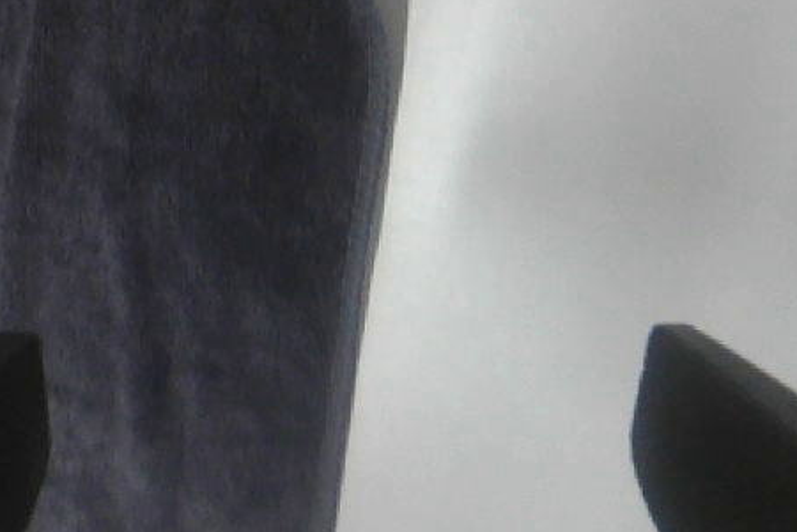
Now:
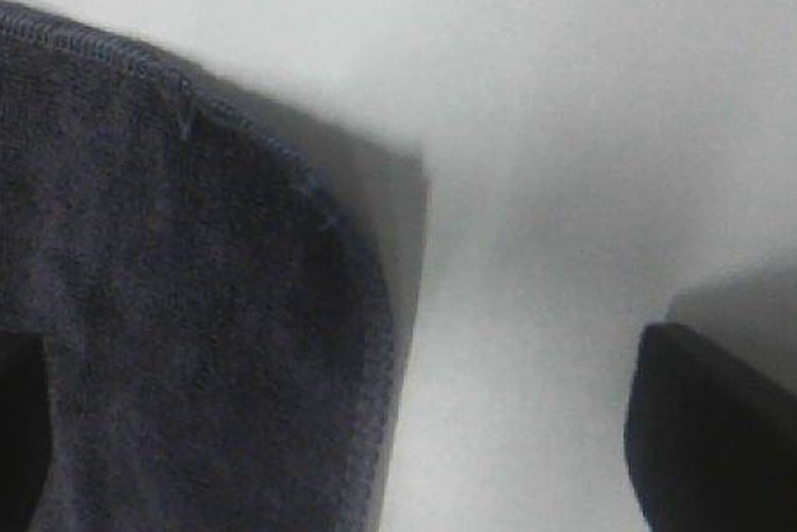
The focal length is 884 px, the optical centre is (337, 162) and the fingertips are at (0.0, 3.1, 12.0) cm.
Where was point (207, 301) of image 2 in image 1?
[237, 83]
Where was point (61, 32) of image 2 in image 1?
out of view
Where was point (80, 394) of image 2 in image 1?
[124, 184]
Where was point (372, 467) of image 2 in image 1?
[375, 186]
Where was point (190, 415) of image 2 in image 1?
[223, 180]
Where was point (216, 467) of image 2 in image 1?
[247, 218]
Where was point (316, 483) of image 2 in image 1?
[331, 210]
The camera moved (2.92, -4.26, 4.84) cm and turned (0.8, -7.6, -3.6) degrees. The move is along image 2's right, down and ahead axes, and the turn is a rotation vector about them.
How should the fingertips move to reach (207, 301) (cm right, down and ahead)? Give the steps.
Same point in image 1: (237, 83)
Lens distortion: small
With the camera's turn undone = (237, 83) rotated by (-0.8, 7.6, 3.6) degrees = (359, 93)
Disparity in y = 93 − 301 = -208 px
Pixels from centre = 93 − 162 = -69 px
Depth = (focal length × move down − pixels from centre × move ahead) / disparity = (884 × (-4.26) − (-69) × 4.84) / (-208) = (-3765.84 − (-333.96)) / (-208) = -3431.88 / (-208) = 16.5 cm
Right of the camera = (x − centre x) × depth / focal length = (207 − 337) × 16.5 / 884 = -2.4 cm
Down from the camera = (y − centre y) × depth / focal length = (301 − 162) × 16.5 / 884 = 2.6 cm
Offset = (right, down, depth) − fingertips = (-2.4, 2.6, 16.5) − (0.0, 3.1, 12.0) = (-2.4, -0.5, 4.5) cm
Between the fingers? no
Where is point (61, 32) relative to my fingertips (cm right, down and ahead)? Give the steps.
Same point in image 1: out of view, so can't triangulate
Depth ≈ 17.2 cm
Right of the camera = (x − centre x) × depth / focal length = (61 − 337) × 17.2 / 884 = -5.4 cm
Down from the camera = (y − centre y) × depth / focal length = (32 − 162) × 17.2 / 884 = -2.5 cm
Offset = (right, down, depth) − fingertips = (-5.4, -2.5, 17.2) − (0.0, 3.1, 12.0) = (-5.4, -5.6, 5.2) cm
Between the fingers? no
